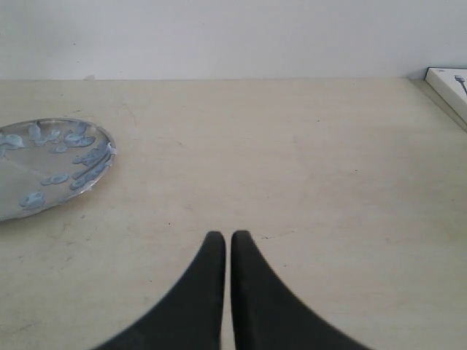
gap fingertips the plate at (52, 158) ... 405 mm
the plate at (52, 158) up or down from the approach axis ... down
